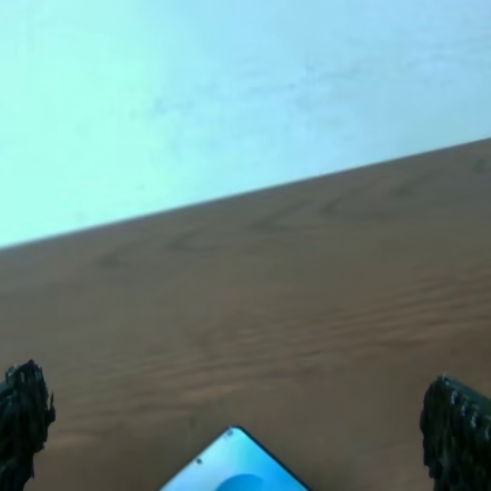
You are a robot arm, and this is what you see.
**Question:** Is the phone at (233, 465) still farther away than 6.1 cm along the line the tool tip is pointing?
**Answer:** Yes

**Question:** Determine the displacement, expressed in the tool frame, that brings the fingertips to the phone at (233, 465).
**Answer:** 0.1 cm left / 18.4 cm down / 12.6 cm forward

